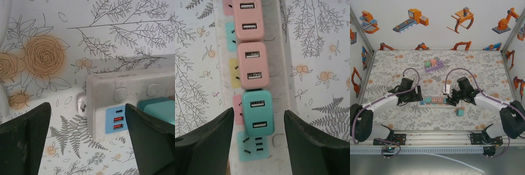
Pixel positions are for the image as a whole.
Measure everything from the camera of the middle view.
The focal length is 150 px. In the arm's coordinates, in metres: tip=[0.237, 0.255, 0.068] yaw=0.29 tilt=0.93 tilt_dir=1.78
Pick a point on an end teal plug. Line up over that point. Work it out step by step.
End teal plug: at (258, 113)
Spot straight below the gripper: (258, 112)
Gap right in the picture ≈ -0.002 m
Gap up in the picture ≈ 0.001 m
Picture right, in the arm's axes = (cos(yaw), sin(yaw)) = (cos(0.29), sin(0.29)) = (0.958, 0.286)
Picture up, in the arm's axes = (-sin(yaw), cos(yaw)) = (-0.286, 0.958)
Move = gap right · picture right + gap up · picture up = -0.002 · (0.958, 0.286) + 0.001 · (-0.286, 0.958) = (-0.002, 0.000) m
Target = tip + move = (0.237, 0.255) + (-0.002, 0.000) = (0.235, 0.255) m
Length of the move = √((-0.002)² + 0.000²) = 0.002 m
Lined up before the move (within 0.02 m)? 0.002 < 0.02, so yes
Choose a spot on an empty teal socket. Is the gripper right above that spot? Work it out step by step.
Empty teal socket: at (254, 146)
Spot straight below the gripper: (258, 112)
Gap right in the picture ≈ -0.003 m
Gap up in the picture ≈ -0.041 m
Picture right, in the arm's axes = (cos(yaw), sin(yaw)) = (cos(0.29), sin(0.29)) = (0.958, 0.286)
Picture up, in the arm's axes = (-sin(yaw), cos(yaw)) = (-0.286, 0.958)
Move = gap right · picture right + gap up · picture up = -0.003 · (0.958, 0.286) + (-0.041) · (-0.286, 0.958) = (0.009, -0.040) m
Target = tip + move = (0.237, 0.255) + (0.009, -0.040) = (0.246, 0.215) m
Length of the move = √(0.009² + (-0.040)²) = 0.041 m
Lined up (within 0.02 m)? 0.041 ≥ 0.02, so no
